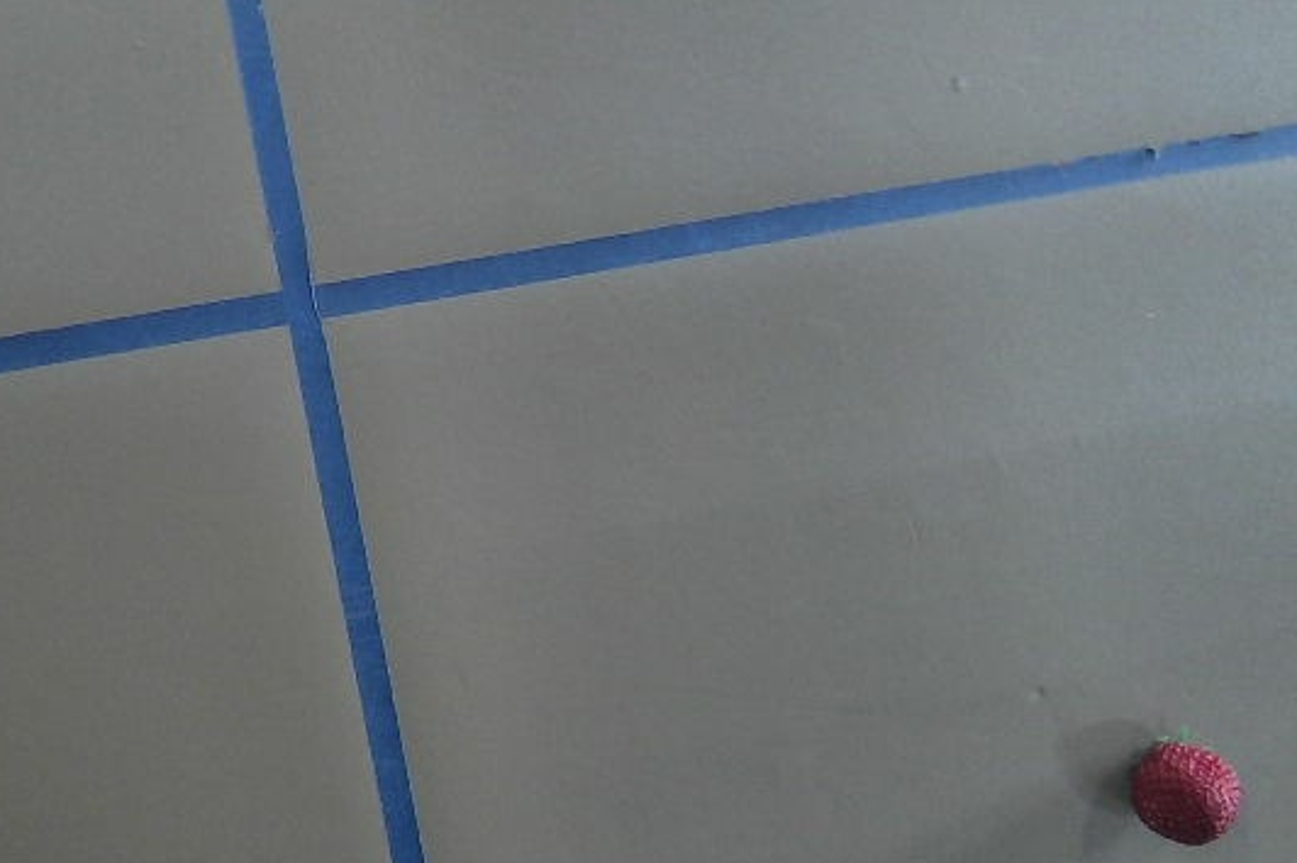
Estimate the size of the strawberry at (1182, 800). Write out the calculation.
Real size ≈ 2.9 cm
Edge pixels: (1165, 834), (1208, 749)
Size in pixels = √((1208 - 1165)² + (834 - 749)²) = 95 px
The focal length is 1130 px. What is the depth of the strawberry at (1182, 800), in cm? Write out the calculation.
Distance from the camera = focal length × real size / size in pixels = 1130 × 2.9 / 95 = 34.5 cm
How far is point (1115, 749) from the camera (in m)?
0.364
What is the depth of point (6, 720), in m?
0.331
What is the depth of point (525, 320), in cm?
33.6
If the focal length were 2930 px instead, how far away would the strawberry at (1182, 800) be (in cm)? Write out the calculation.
Distance from the camera = focal length × real size / size in pixels = 2930 × 2.9 / 95 = 89.4 cm
